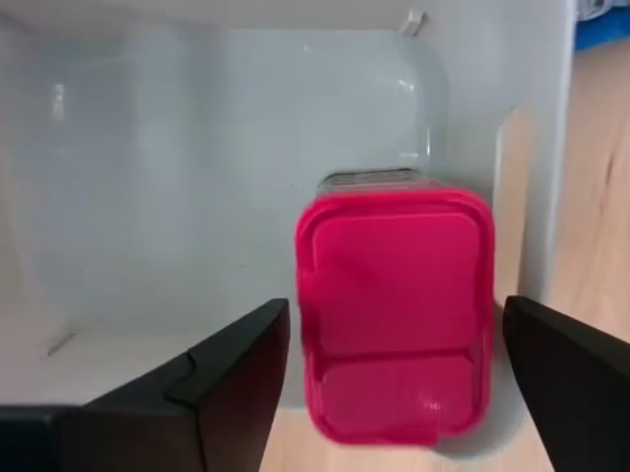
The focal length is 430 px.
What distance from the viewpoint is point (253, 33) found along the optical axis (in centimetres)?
16.6

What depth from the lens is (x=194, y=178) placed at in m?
0.18

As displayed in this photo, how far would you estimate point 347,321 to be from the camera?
102 millimetres

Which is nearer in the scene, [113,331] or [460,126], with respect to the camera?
[460,126]

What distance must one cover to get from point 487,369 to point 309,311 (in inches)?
1.87

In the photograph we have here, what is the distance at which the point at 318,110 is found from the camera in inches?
6.78

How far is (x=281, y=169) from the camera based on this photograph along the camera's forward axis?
0.18 m

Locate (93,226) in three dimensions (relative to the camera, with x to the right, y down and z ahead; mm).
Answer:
(-92, -4, 188)

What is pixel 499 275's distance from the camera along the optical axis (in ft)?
0.61

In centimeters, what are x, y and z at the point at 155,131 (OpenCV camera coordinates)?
(-6.3, -4.2, 17.7)

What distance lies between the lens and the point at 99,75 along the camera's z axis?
0.17 meters

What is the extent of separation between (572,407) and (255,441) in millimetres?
61

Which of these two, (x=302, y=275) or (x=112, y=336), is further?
(x=112, y=336)

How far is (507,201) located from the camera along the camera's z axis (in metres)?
0.18

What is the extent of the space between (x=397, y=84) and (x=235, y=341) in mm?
127

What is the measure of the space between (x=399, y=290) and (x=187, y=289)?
12.2 cm

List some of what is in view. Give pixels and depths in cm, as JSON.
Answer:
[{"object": "red-lidded jar", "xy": [394, 308], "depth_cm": 10.0}]

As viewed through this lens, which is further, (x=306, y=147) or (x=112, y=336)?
(x=112, y=336)
